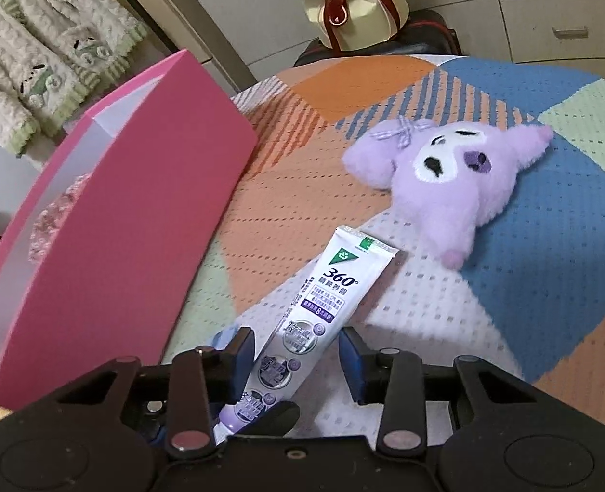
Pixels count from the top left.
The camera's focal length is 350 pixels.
[request] which is nearer, the pink box seen at 112,223 or the purple plush seen at 454,170
[reply] purple plush
[request] which is nearer, the surface at 118,374 or the surface at 417,115
[reply] surface at 118,374
[request] which is nearer, the surface at 26,330 or the surface at 469,94
[reply] surface at 26,330
[request] which is nearer, the surface at 440,335 or the surface at 6,235
[reply] surface at 440,335
[request] How far off is the surface at 501,352 from whoever took this picture (millimeters)? Number only.
[reply] 138
[request] Straight-line distance, the pink box seen at 112,223 to the purple plush seen at 454,170 (millimeters)? Number only.
[reply] 197
